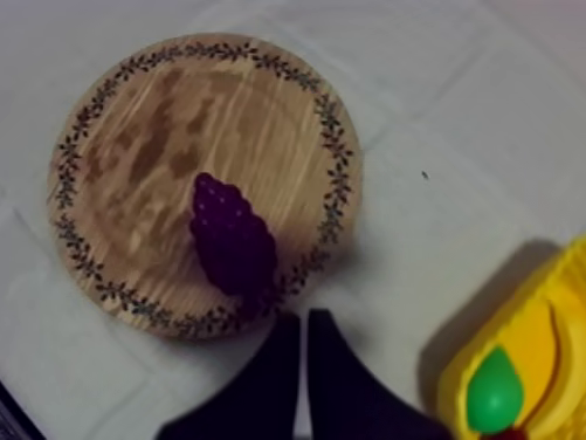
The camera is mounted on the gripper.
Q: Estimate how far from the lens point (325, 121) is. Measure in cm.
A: 41.6 cm
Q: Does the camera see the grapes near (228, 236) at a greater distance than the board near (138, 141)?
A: nope
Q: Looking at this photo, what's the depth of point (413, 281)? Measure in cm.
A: 39.2 cm
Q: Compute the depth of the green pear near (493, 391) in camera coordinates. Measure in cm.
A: 31.4 cm
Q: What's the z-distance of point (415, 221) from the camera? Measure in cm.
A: 40.5 cm
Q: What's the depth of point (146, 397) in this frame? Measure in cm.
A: 35.9 cm
